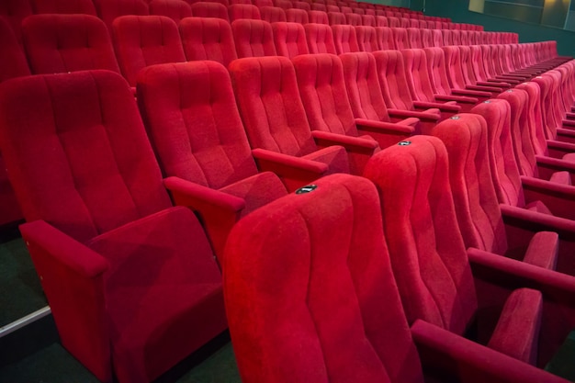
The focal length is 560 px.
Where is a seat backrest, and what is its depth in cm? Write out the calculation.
Pixel: (424, 232)
Opposite edges: (402, 142), (448, 330)
Apparent size = sqrt((448 - 402)**2 + (330 - 142)**2) = 194 px
True size ~ 58.4 cm
Depth = focal length * true size / apparent size = 560 * 58.4 / 194 = 168.6 cm
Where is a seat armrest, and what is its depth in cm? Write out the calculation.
Pixel: (343, 141)
Opposite edges: (311, 135), (377, 147)
Apparent size = sqrt((377 - 311)**2 + (147 - 135)**2) = 67 px
True size ~ 36.1 cm
Depth = focal length * true size / apparent size = 560 * 36.1 / 67 = 301.7 cm
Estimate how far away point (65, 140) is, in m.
2.05
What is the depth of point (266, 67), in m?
2.88
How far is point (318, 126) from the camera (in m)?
3.22
